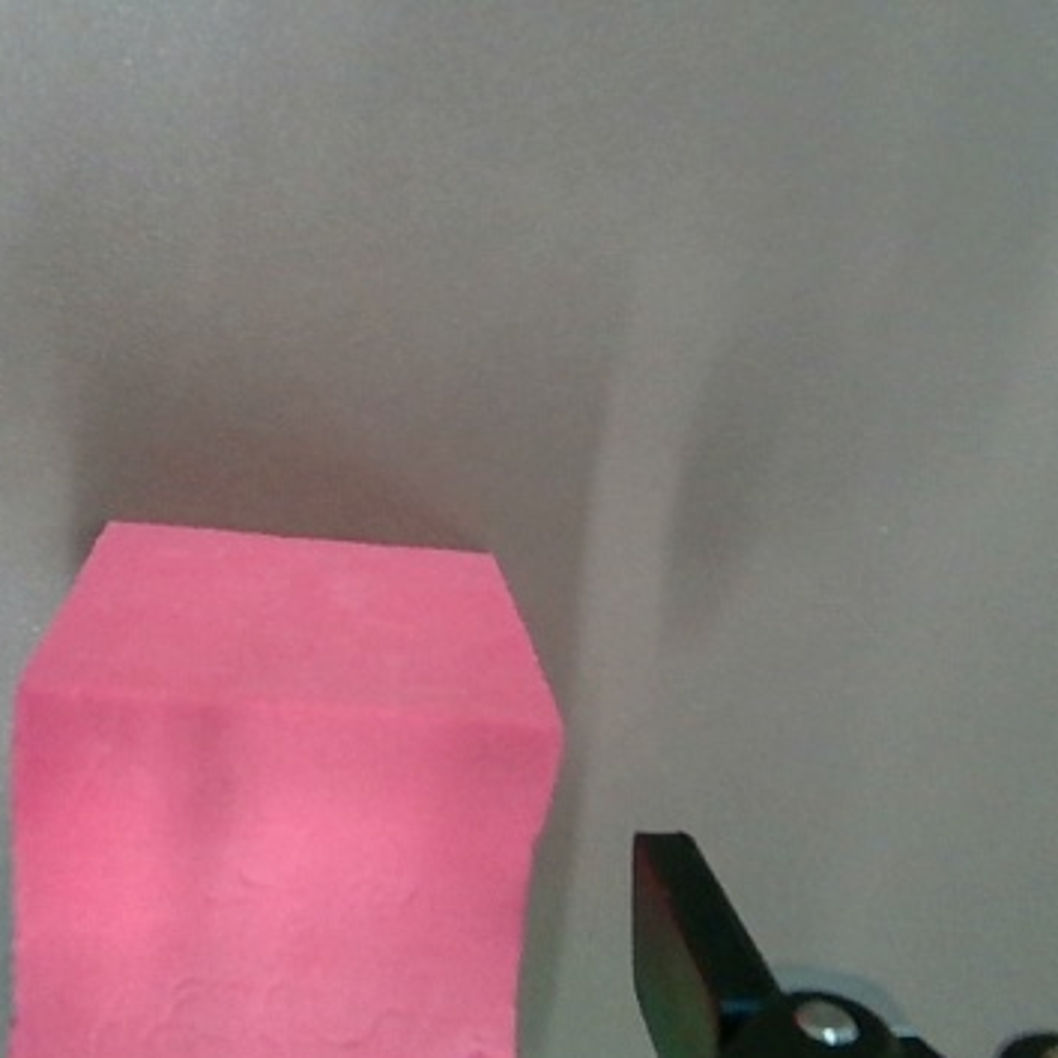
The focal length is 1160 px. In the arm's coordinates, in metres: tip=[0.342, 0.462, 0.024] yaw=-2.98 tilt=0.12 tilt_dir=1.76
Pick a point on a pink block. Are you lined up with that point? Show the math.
Pink block: at (291, 742)
Going straight down, the gripper lands at: (292, 856)
Offset right in the image ~ 0.002 m
Offset up in the image ~ 0.039 m
Image right, in the arm's axes = (cos(yaw), sin(yaw)) = (cos(-2.98), sin(-2.98)) = (-0.987, -0.161)
Image up, in the arm's axes = (-sin(yaw), cos(yaw)) = (0.161, -0.987)
Move = offset right * image right + offset up * image up = 0.002 * (-0.987, -0.161) + 0.039 * (0.161, -0.987) = (0.004, -0.039) m
New position = tip + move = (0.342, 0.462) + (0.004, -0.039) = (0.346, 0.423) m
Distance to move = sqrt(0.004**2 + (-0.039)**2) = 0.039 m
Lined up (within 0.02 m)? 0.039 >= 0.02, so no
